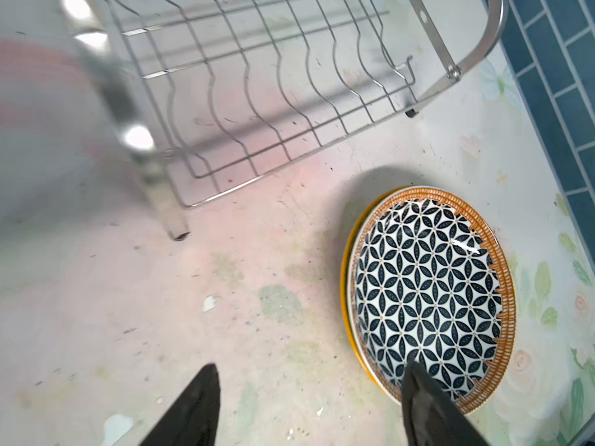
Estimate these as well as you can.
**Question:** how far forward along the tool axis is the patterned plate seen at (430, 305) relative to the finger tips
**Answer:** 0.177 metres

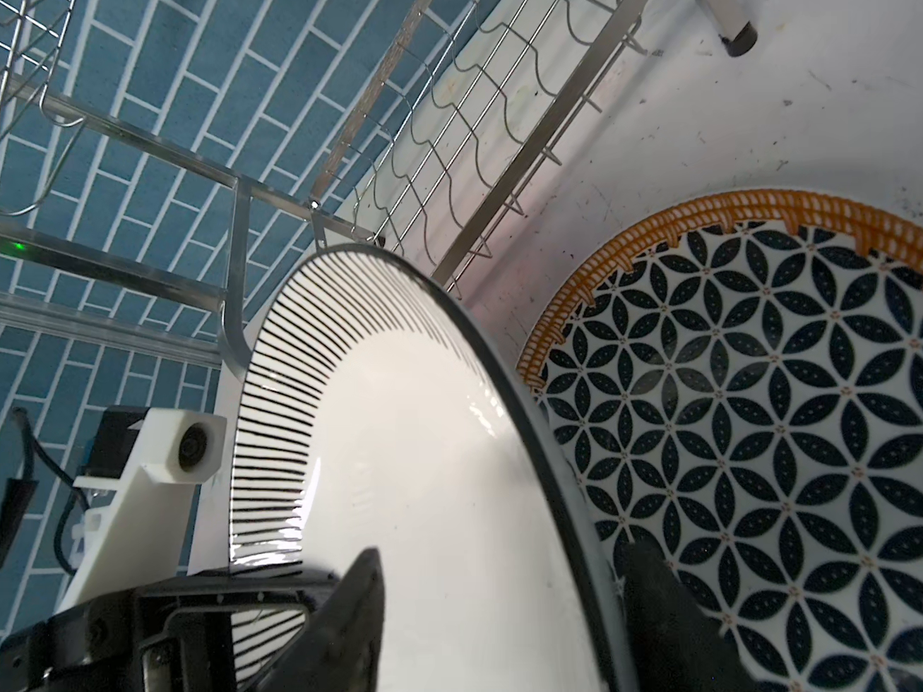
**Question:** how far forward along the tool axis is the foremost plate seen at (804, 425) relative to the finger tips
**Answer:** 0.080 metres

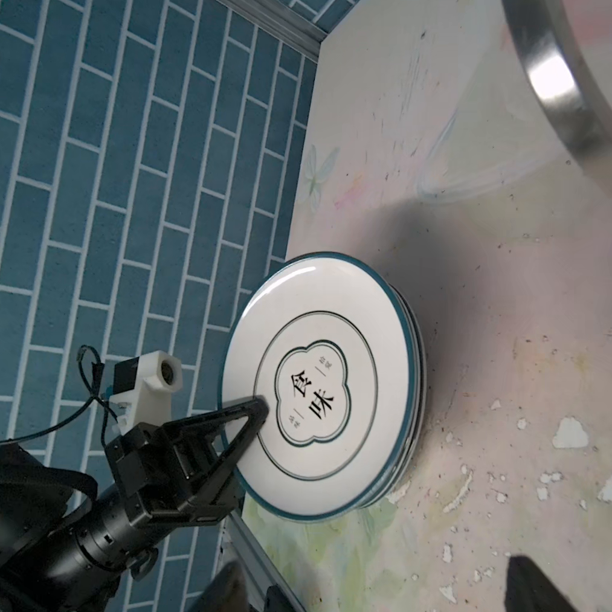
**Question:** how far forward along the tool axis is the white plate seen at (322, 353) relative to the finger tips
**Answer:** 0.216 metres

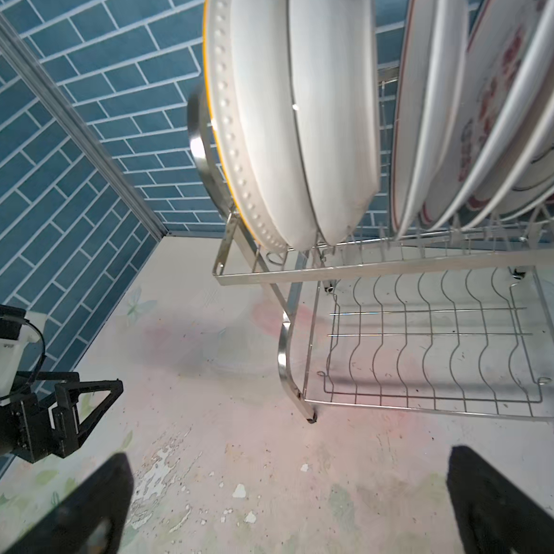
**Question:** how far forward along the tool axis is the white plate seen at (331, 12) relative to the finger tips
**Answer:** 0.159 metres

